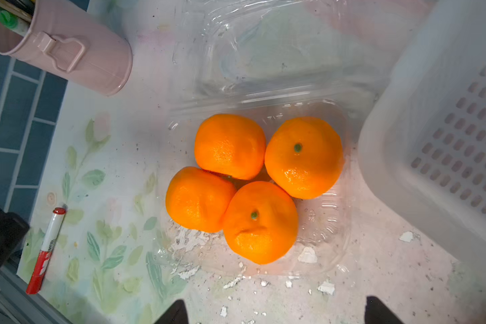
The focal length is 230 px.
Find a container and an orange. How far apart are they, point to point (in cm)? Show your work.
Container: pixel (69, 46), depth ≈ 28.0 cm
Orange: pixel (261, 216), depth ≈ 20.9 cm
Gap in the image plane ≈ 30.4 cm
Depth gap = 28.0 - 20.9 = 7.1 cm
Total distance = sqrt(gap in the image plane^2 + depth gap^2) = sqrt(30.4^2 + 7.1^2) = 31.2 cm
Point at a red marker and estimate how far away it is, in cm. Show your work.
Location: (33, 289)
Opposite edges: (31, 294), (61, 207)
Size in pixels = sqrt((61 - 31)^2 + (294 - 207)^2) = 92 px
Actual size ≈ 14.7 cm
Distance from the camera = focal length * actual size / size in pixels = 230 * 14.7 / 92 = 36.8 cm
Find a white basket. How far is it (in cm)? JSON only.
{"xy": [474, 142], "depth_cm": 21.4}
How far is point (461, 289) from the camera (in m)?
0.209
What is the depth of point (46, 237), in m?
0.379
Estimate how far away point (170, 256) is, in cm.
31.3
